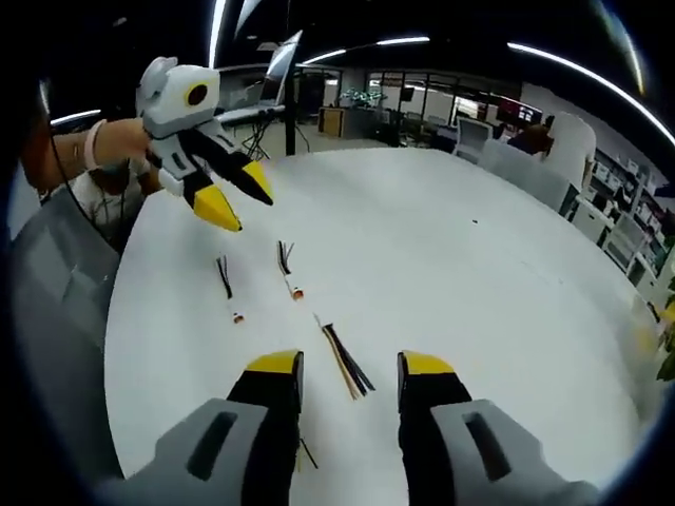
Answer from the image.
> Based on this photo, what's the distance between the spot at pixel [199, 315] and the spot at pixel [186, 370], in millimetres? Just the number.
60
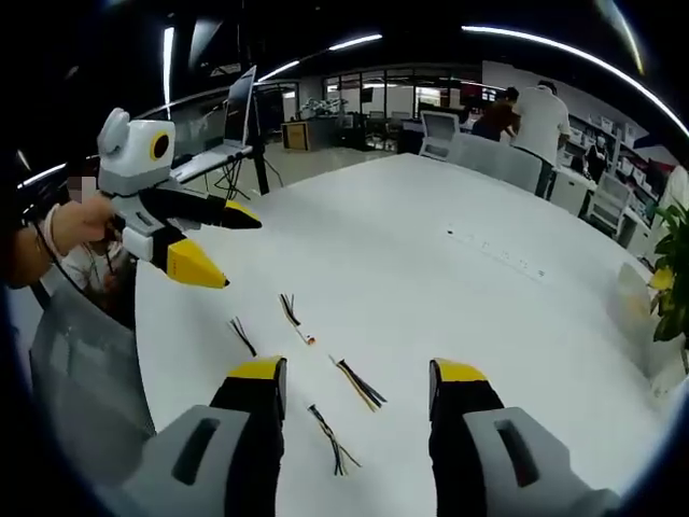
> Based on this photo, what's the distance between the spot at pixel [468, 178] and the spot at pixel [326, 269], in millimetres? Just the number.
690
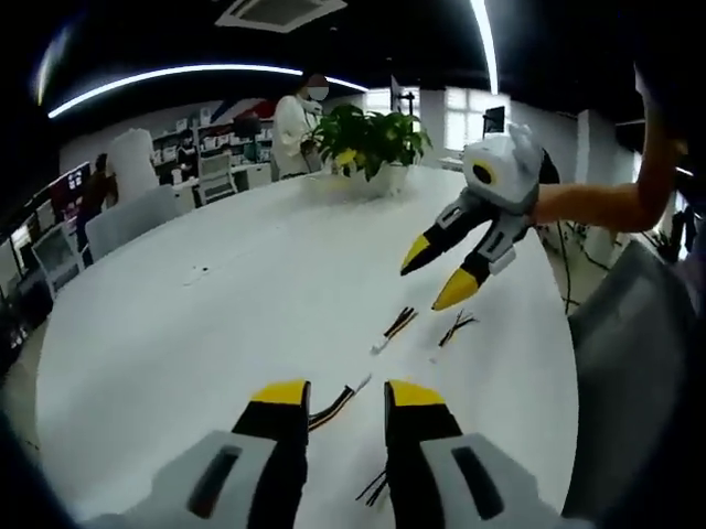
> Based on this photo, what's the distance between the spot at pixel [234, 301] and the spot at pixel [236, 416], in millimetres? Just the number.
175
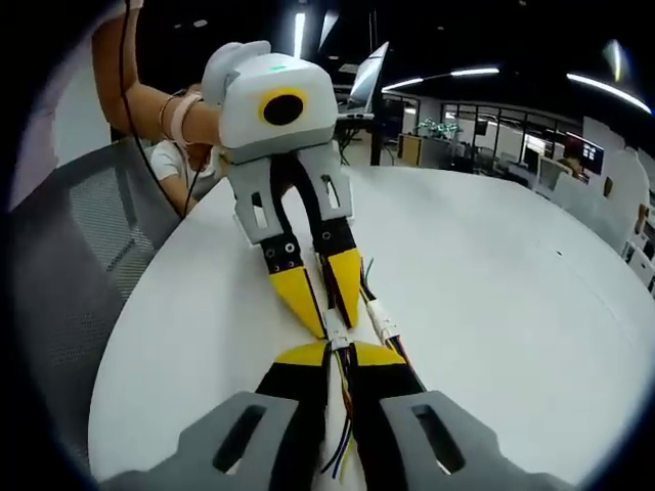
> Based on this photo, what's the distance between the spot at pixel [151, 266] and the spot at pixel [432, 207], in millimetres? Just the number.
419
